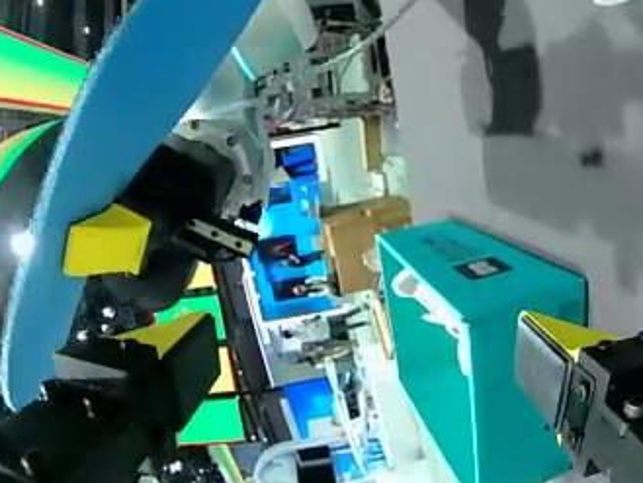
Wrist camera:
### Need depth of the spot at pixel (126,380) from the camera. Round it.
7 centimetres.

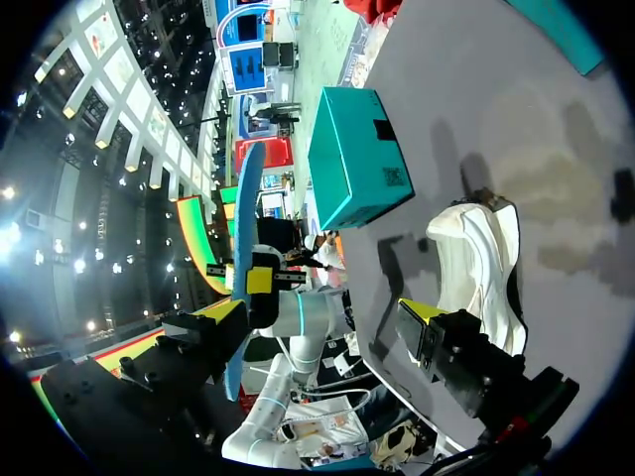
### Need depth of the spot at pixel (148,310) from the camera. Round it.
454 centimetres.

